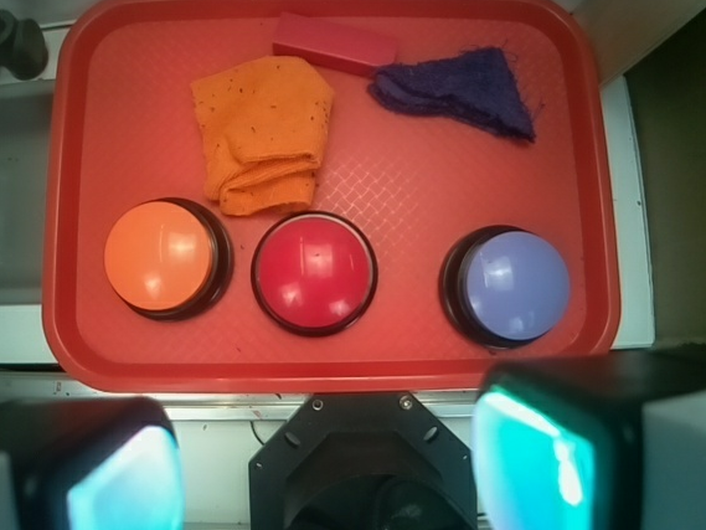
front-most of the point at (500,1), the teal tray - not in the image
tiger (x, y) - not visible
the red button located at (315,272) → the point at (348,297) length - 27 millimetres
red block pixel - (334,44)
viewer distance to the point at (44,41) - 313 millimetres
